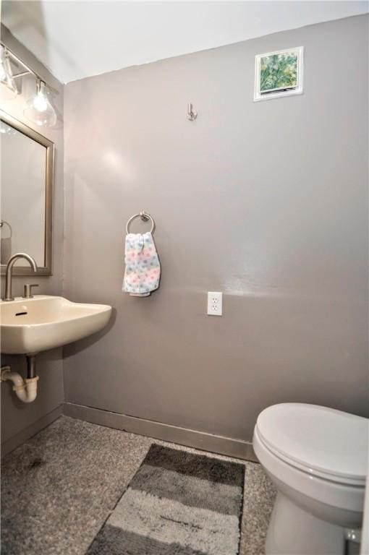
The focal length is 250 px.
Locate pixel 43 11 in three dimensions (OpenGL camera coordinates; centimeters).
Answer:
(-66, 123, -115)

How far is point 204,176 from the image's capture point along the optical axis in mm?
1311

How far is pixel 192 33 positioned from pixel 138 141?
1.84 ft

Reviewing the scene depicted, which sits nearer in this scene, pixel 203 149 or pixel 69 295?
pixel 203 149

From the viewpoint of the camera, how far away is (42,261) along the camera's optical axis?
1.42 meters

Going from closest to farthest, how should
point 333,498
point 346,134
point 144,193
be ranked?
point 333,498
point 346,134
point 144,193

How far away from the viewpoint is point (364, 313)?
3.63 feet

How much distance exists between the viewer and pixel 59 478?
44.2 inches

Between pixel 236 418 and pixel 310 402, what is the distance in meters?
0.37

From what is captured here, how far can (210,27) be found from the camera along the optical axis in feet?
3.93

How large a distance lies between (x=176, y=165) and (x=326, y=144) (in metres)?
0.73

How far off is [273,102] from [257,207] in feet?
1.68

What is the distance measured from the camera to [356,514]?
0.67 metres

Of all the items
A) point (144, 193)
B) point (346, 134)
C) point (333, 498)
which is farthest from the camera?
point (144, 193)

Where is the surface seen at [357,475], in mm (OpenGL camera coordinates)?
(467, -535, -667)

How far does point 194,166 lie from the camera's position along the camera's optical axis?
1325mm

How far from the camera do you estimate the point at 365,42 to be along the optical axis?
1101 millimetres

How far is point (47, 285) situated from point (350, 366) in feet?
5.38

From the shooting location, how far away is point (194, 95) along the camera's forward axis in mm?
1324

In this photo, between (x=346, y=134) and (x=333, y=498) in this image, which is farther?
(x=346, y=134)

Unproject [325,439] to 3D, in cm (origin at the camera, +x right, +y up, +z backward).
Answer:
(46, -53, -81)

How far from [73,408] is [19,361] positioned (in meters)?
0.51
